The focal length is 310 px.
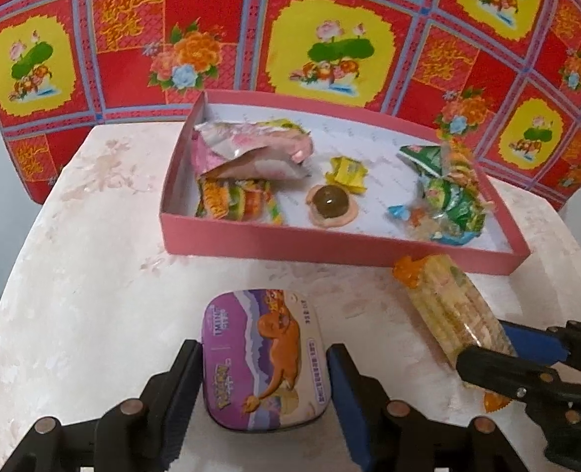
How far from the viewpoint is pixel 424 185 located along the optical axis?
0.25 metres

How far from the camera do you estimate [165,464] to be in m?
0.06

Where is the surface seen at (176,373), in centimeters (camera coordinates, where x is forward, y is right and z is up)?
(8.7, -3.7, -4.5)

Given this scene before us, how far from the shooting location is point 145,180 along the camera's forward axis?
20.6 centimetres

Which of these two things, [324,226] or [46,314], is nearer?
[46,314]

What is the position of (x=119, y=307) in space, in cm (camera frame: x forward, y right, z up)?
(13.9, -9.0, -3.6)

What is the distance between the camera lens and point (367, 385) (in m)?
0.09

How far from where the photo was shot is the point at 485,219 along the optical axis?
0.840ft

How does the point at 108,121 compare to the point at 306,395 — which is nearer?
the point at 306,395

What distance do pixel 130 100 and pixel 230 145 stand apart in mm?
166

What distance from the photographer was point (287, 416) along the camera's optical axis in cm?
9.3

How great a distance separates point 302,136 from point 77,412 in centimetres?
19.9

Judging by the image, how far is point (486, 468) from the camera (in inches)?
1.81

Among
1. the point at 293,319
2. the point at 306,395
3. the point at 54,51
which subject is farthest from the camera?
the point at 54,51

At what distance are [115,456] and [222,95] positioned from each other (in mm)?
280

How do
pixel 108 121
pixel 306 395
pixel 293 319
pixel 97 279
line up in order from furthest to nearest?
pixel 108 121 > pixel 97 279 > pixel 293 319 > pixel 306 395

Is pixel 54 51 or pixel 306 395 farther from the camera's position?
pixel 54 51

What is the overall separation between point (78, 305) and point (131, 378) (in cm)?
5.3

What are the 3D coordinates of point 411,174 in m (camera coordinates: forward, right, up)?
(0.280, 0.120, 0.063)

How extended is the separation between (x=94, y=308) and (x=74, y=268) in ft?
0.11

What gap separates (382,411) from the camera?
0.07 m

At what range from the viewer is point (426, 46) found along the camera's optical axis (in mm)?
232

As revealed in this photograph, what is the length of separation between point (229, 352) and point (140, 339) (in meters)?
0.06
